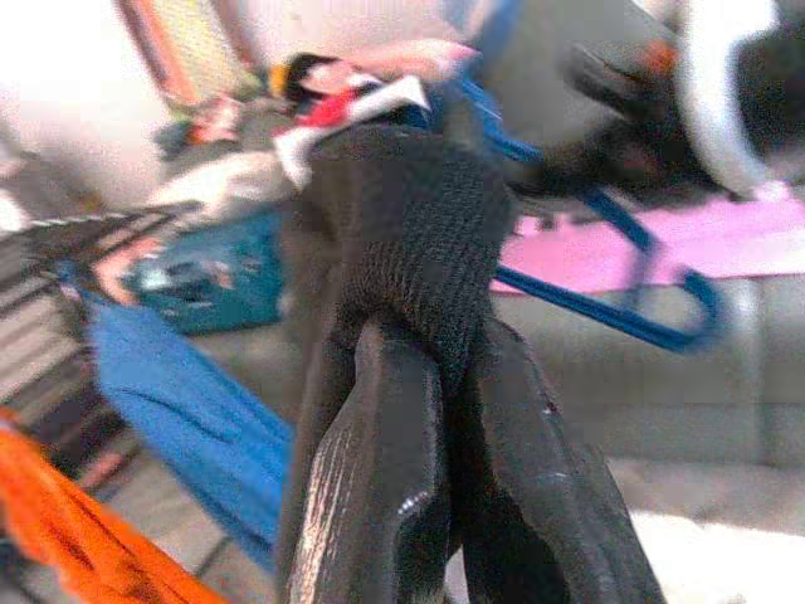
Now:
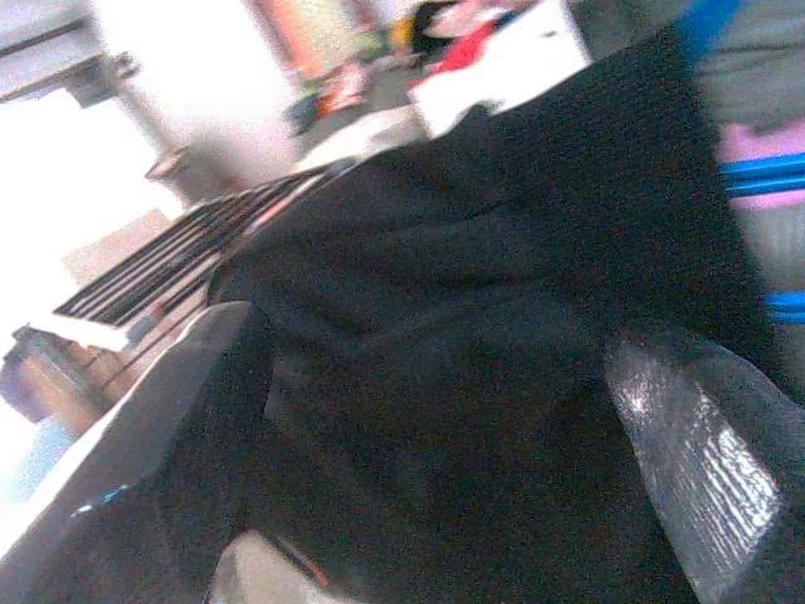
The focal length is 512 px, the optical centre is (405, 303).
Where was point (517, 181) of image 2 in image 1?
moved
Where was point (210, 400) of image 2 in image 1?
on the gripper
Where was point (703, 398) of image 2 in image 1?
on the gripper
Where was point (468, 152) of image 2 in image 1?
moved
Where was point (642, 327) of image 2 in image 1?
on the gripper
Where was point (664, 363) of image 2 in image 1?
on the gripper
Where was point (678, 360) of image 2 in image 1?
on the gripper
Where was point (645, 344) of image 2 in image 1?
on the gripper
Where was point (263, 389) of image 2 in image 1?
on the gripper
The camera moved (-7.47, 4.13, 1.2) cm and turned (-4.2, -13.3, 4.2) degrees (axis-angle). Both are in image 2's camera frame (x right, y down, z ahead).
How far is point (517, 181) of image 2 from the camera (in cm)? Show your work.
In image 1: it moved, so can't triangulate
Depth by eye ≈ 8.7 cm
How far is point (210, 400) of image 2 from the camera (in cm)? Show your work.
In image 1: it moves with the camera, so can't triangulate
Depth by eye ≈ 6.0 cm
